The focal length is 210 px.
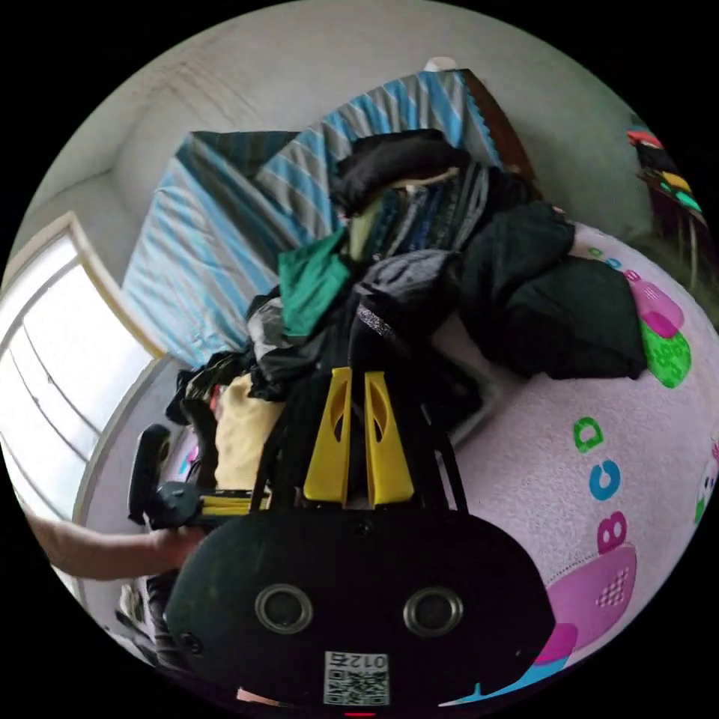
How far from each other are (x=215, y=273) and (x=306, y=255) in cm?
49.7

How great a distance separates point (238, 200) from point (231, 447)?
994 millimetres

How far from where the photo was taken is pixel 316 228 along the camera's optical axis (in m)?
0.81

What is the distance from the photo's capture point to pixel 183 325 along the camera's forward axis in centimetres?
108.4

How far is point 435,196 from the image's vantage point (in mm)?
450

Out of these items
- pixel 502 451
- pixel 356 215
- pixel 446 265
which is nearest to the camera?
pixel 502 451

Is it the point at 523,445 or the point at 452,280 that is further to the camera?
the point at 452,280

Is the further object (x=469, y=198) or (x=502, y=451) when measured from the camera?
(x=469, y=198)

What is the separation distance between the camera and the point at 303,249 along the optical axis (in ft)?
2.65

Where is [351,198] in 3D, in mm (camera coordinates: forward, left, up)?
(503, 29, 494)

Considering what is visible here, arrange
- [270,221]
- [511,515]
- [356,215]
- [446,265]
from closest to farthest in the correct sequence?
[511,515] → [446,265] → [356,215] → [270,221]

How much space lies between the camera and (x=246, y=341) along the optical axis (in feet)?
3.69

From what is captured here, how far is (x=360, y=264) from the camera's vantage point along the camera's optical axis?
2.101ft

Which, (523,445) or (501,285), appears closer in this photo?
(523,445)

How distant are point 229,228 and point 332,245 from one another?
1.646ft

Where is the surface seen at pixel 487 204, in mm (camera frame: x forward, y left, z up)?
(408, -345, 438)

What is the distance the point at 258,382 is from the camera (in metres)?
0.65

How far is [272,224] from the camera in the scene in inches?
30.31

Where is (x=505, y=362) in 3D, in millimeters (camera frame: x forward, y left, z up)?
(315, -250, 5)

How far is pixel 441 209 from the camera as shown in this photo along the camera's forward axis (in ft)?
1.55

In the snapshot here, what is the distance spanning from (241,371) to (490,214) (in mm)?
1279

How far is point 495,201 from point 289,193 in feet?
2.59

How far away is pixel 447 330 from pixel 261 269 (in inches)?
33.25
